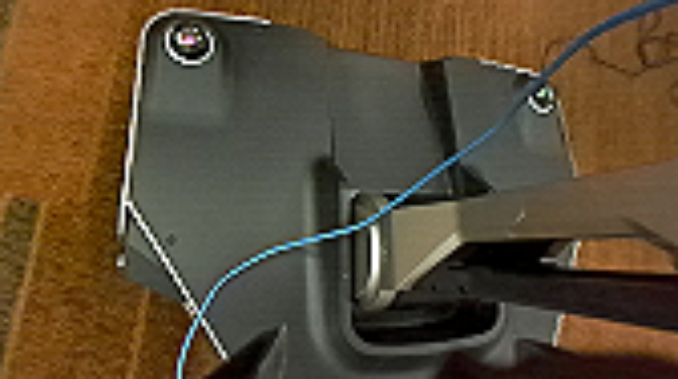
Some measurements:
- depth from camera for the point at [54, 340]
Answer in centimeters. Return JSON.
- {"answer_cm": 59.7}
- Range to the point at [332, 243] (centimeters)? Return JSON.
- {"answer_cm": 39.0}
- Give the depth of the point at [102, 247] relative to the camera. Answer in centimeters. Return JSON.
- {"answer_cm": 62.8}
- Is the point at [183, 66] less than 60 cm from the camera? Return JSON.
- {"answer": true}
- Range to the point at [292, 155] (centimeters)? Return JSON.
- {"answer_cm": 43.1}
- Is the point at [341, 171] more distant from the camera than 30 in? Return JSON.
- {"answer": false}
